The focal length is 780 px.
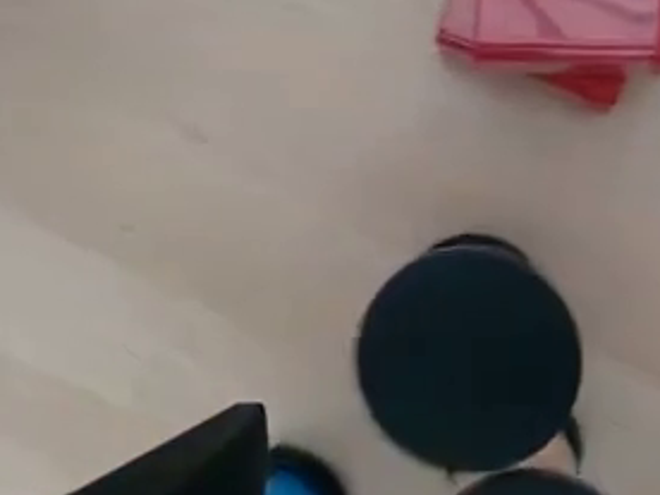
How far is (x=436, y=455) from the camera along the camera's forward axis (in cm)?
15.4

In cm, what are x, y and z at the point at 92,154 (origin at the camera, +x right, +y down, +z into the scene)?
(-7.8, -3.0, 27.4)

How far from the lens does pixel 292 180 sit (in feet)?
0.854

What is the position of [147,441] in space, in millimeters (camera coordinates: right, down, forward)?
(-63, 68, 275)

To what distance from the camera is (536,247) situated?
24.5 cm

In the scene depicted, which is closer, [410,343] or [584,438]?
[410,343]

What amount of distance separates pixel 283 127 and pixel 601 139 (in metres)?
0.102

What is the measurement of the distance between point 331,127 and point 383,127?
1.7 cm

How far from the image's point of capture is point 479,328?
0.497ft

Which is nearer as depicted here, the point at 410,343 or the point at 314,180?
the point at 410,343

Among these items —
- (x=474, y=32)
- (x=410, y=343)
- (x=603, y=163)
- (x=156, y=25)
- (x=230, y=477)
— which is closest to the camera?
(x=230, y=477)

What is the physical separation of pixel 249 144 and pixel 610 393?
14.4 centimetres

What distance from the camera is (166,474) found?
0.082 m

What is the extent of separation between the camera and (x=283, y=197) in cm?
26.1

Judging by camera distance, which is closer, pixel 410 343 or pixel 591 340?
pixel 410 343

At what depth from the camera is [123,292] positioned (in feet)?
0.898

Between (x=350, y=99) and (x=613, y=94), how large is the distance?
0.272 feet

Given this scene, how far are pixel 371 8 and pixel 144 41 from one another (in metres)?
0.076

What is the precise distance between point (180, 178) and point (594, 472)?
0.169 meters

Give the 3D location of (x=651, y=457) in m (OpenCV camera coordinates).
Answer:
(0.106, 0.069, 0.240)

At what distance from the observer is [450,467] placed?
0.506 ft

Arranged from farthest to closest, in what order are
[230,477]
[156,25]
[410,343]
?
[156,25] → [410,343] → [230,477]

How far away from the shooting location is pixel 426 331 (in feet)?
0.505
